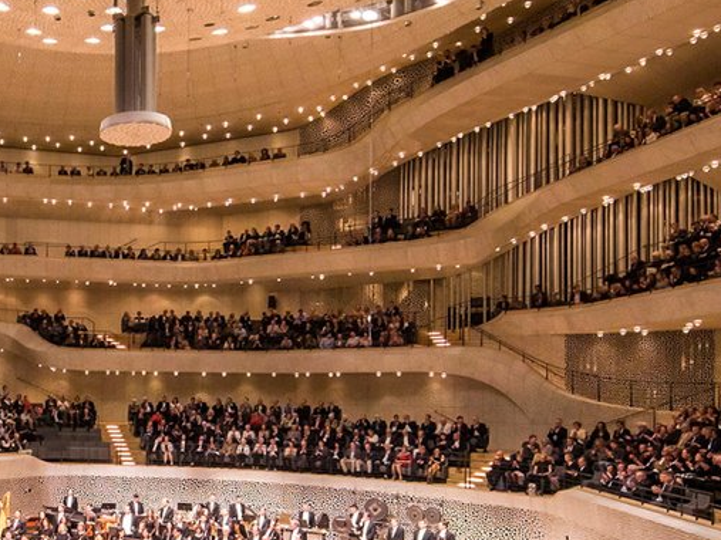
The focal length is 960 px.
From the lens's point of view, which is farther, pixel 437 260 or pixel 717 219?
pixel 437 260

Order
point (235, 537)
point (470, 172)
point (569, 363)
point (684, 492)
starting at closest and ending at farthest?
point (684, 492) < point (235, 537) < point (569, 363) < point (470, 172)

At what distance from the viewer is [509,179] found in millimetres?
29176

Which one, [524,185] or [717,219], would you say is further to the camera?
[524,185]

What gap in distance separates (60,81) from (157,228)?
708 cm

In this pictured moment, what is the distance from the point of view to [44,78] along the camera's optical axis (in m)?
28.5

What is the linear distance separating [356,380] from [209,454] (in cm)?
573

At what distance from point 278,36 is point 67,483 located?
536 inches

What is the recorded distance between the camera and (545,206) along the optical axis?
2538 centimetres

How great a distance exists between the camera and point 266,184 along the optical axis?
31417 millimetres

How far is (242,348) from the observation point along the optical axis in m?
28.7

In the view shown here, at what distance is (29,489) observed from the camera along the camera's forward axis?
78.7ft

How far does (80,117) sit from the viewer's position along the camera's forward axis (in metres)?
31.0

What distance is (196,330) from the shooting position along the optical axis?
2950 cm

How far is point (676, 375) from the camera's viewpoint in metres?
23.0

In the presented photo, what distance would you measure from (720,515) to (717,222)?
25.2ft

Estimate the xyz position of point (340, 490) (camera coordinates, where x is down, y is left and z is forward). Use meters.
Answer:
(5.27, 0.58, 23.49)

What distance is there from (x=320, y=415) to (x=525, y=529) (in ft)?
23.2

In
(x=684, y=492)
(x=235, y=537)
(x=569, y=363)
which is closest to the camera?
(x=684, y=492)

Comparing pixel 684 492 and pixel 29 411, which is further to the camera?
pixel 29 411

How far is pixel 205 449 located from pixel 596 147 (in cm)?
1193

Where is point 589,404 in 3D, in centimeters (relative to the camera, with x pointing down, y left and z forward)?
(306, -458, 2358)

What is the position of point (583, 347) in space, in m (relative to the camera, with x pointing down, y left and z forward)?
(1.93, -4.70, 25.08)
